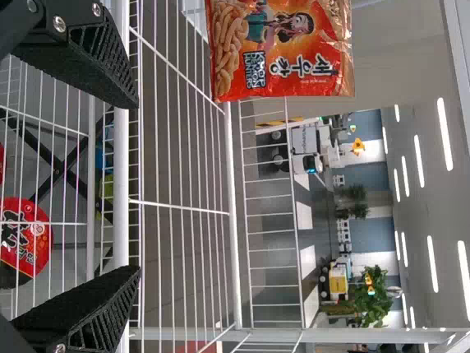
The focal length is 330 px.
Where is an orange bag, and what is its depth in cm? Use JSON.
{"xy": [283, 43], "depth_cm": 46.1}
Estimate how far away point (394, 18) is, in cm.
146.7
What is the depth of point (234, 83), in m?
0.475
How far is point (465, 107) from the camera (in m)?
0.437
